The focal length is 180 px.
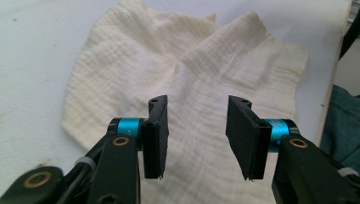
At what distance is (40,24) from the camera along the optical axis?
0.886ft

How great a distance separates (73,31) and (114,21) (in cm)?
7.3

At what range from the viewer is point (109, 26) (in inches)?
9.10

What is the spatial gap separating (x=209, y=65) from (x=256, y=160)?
16.0 cm

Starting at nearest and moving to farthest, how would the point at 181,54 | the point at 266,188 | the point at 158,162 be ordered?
the point at 158,162 < the point at 266,188 < the point at 181,54

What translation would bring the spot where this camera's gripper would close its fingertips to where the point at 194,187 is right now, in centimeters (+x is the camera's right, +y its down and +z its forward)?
(0.1, 5.8, 2.7)

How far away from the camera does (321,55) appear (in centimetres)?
26.5

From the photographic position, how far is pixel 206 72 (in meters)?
0.216

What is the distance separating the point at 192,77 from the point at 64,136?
13.7cm

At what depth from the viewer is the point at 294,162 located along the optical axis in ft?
0.195

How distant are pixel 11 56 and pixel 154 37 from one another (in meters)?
0.174

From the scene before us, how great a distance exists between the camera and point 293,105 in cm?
20.1

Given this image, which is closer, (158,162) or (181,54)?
(158,162)

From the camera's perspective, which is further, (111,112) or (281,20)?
(281,20)

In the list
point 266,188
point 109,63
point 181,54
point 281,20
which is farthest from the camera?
point 281,20

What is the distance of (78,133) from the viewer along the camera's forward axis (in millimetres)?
162

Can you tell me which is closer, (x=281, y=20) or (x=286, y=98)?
(x=286, y=98)

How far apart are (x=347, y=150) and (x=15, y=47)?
481mm

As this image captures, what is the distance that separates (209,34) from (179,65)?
93 mm

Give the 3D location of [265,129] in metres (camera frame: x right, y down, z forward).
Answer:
(0.033, 0.011, 0.071)

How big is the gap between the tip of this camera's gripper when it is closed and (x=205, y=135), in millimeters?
62

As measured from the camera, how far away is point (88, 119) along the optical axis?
172 mm

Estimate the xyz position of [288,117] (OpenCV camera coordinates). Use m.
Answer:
(0.111, 0.016, 0.189)

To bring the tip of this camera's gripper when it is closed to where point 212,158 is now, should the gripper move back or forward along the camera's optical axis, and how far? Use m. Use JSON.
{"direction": "forward", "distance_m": 0.043}

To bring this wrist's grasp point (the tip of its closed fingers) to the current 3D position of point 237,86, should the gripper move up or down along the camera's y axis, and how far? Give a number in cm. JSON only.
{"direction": "up", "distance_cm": 2.6}

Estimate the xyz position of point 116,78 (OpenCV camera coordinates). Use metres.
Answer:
(-0.068, -0.025, 0.196)

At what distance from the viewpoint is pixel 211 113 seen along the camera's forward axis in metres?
0.186
